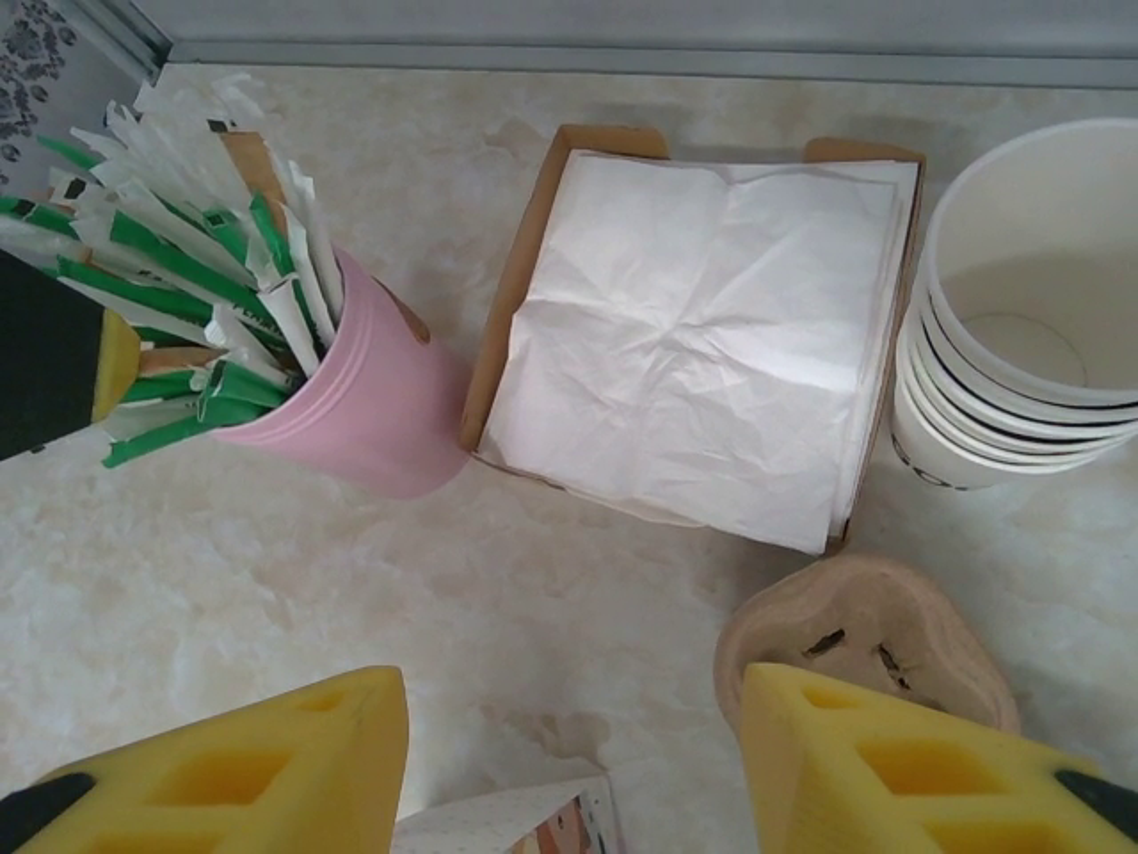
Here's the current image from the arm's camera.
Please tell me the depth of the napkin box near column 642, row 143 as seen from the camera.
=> 41.5 cm
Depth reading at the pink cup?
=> 34.6 cm
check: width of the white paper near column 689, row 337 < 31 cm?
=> yes
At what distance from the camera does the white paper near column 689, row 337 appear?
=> 37.4 cm
